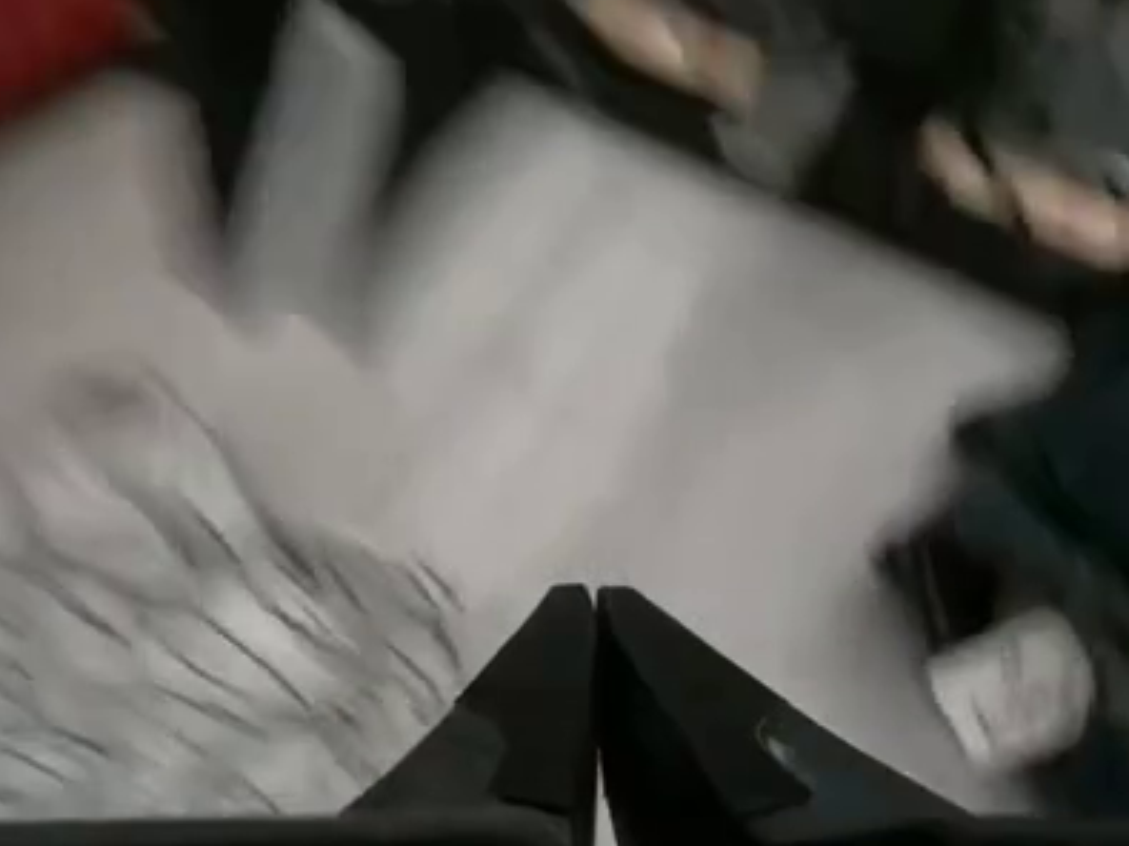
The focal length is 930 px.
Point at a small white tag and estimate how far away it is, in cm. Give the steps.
Pixel: (1016, 678)
Edge pixels: (953, 727), (1088, 659)
Size in the image = √((1088 − 953)² + (727 − 659)²) = 151 px
Actual size ≈ 5.0 cm
Distance from the camera = focal length × actual size ÷ size in the image = 930 × 5.0 ÷ 151 = 30.8 cm
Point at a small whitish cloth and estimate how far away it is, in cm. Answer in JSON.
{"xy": [112, 650], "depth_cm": 28.7}
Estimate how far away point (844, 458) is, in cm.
41.3
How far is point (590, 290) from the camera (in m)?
0.457
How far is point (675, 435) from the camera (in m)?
0.401
